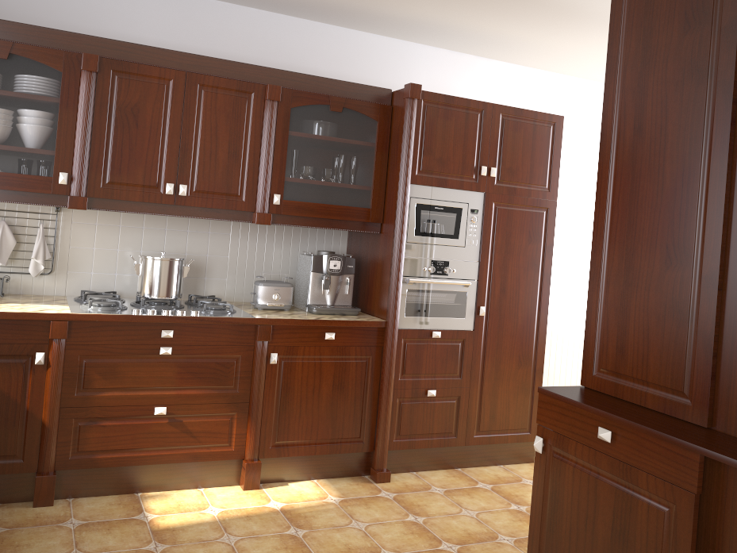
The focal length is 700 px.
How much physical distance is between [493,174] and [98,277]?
85.0 inches

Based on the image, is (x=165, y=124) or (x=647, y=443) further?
(x=165, y=124)

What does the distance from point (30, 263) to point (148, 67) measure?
1.11m

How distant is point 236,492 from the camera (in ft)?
11.0

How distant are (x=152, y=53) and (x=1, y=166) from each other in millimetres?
825

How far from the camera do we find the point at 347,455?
144 inches

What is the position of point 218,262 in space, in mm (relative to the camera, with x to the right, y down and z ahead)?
(-822, -79, 3840)

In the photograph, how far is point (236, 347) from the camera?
10.9 ft

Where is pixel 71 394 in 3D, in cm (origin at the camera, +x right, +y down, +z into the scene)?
(-127, 51, 304)

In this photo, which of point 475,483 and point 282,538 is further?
point 475,483

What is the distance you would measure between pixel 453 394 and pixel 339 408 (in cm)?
67

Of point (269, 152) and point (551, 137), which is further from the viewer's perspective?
point (551, 137)

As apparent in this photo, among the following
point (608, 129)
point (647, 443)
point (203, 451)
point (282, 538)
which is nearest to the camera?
point (647, 443)

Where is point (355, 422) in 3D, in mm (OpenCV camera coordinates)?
(-69, 739, 3642)

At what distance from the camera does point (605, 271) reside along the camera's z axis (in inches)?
93.1

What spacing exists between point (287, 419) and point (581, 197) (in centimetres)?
266

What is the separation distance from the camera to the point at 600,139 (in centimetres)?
239

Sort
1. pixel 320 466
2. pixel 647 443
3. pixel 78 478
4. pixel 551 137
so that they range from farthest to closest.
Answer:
pixel 551 137 → pixel 320 466 → pixel 78 478 → pixel 647 443

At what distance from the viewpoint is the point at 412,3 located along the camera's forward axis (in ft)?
11.5

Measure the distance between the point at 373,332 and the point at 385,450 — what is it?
0.60 m

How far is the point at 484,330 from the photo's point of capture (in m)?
3.94

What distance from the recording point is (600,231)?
238cm

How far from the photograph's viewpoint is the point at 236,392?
3361 millimetres
